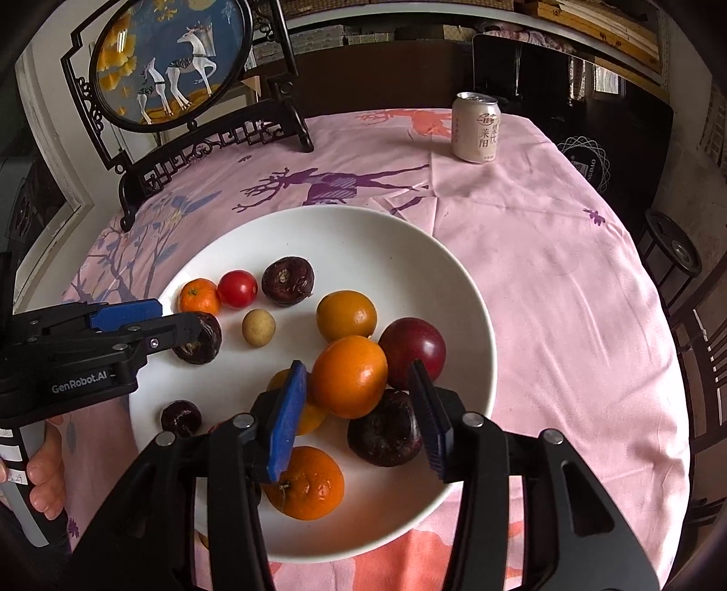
Between point [320, 60] and the dark fruit at [199, 339], the object deeper in the scene is point [320, 60].
The depth at point [548, 313] is 177 mm.
The distance from the camera to point [586, 279] is 185 mm.
From the viewpoint of this photo, point [176, 123] is 340 mm away.
Looking through the camera, point [233, 206] is about 316 mm away.
